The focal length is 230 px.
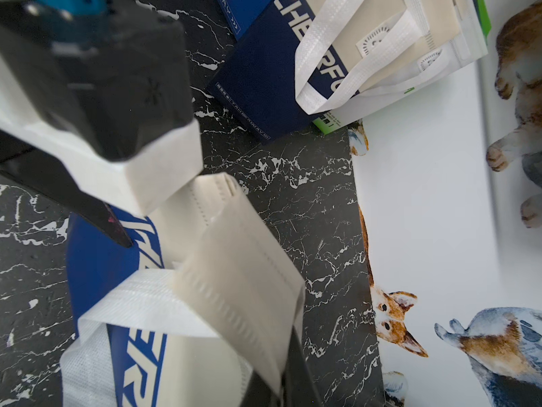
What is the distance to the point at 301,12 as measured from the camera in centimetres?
21.0

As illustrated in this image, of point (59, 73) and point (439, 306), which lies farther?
point (439, 306)

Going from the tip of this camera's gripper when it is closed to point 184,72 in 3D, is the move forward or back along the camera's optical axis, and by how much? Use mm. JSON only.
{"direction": "back", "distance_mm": 25}

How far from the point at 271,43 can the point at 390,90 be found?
0.640 ft

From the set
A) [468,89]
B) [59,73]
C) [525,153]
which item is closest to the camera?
[59,73]

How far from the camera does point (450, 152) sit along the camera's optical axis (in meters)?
0.412

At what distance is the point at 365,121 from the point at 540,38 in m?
0.280

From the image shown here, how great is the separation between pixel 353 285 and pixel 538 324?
30.3cm

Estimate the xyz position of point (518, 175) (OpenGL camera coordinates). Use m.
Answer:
(0.401, 0.041, -0.347)

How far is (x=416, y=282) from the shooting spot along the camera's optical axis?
497 millimetres

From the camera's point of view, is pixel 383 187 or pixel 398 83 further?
pixel 383 187

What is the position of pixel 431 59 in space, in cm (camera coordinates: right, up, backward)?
(21.4, 17.8, -29.3)

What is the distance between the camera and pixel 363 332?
531 mm

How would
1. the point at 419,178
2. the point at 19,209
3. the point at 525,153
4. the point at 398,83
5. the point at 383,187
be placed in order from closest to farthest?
the point at 19,209, the point at 398,83, the point at 525,153, the point at 419,178, the point at 383,187

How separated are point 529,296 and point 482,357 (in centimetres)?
15.3

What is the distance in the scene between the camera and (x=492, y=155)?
36.8cm

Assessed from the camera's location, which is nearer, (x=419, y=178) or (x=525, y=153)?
(x=525, y=153)

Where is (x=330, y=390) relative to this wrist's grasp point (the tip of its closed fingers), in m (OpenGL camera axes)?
(0.117, -0.305, -0.360)

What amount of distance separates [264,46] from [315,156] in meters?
0.252

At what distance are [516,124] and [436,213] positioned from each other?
7.00 inches

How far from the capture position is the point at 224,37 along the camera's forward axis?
1.179 ft

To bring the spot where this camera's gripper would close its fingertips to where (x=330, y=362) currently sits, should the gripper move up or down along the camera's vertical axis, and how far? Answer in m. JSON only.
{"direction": "down", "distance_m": 0.255}

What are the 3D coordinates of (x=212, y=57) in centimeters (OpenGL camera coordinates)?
(-8.7, 20.2, -34.6)

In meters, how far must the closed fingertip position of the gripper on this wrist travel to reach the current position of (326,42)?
0.220

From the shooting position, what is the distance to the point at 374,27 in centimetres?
19.4

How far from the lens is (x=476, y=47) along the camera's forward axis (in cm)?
27.4

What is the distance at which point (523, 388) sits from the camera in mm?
379
